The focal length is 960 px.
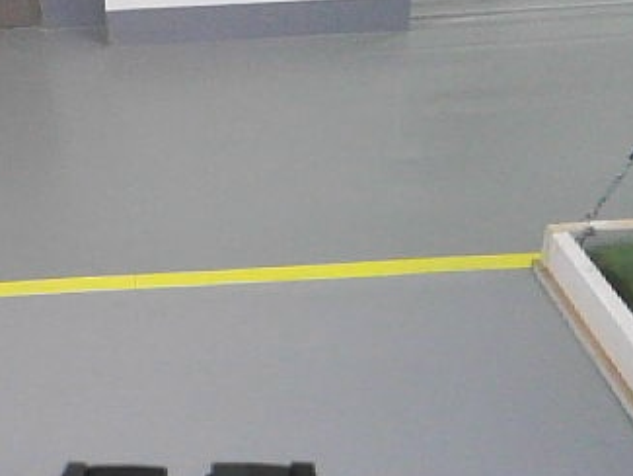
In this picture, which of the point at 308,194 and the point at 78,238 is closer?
the point at 78,238

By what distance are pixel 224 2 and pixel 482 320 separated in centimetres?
169.0

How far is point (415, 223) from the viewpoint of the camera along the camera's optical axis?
2.05m

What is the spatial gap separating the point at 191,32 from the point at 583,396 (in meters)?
1.96

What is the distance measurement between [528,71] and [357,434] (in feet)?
5.33

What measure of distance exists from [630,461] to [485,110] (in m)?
1.32

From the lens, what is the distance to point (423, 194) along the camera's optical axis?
2.17 metres

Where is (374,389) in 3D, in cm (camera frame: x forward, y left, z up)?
(155.8, -9.3, -24.3)

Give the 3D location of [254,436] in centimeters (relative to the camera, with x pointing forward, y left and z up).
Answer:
(145.2, 9.4, -30.2)

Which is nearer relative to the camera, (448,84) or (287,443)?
(287,443)

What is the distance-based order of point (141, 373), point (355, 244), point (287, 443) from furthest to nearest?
point (355, 244), point (141, 373), point (287, 443)

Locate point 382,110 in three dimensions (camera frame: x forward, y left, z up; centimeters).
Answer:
(258.4, -16.9, 33.3)

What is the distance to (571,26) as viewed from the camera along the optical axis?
3.13m

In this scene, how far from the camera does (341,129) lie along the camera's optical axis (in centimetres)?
247.2

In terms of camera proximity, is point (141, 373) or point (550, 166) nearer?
point (141, 373)

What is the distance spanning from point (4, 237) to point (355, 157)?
847mm

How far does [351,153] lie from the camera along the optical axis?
2.35m

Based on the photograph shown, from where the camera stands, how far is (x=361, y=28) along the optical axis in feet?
10.29

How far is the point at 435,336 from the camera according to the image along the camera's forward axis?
66.34 inches

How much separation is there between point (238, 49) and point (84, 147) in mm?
774

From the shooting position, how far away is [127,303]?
176.9 cm

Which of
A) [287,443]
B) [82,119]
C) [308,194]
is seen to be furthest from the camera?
[82,119]

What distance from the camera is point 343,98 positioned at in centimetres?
265.5
